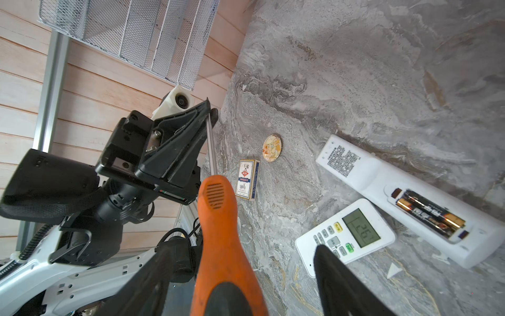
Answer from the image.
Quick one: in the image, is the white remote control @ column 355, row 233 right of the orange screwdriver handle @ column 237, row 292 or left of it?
right
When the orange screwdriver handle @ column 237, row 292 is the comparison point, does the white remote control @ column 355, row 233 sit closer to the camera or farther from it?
farther
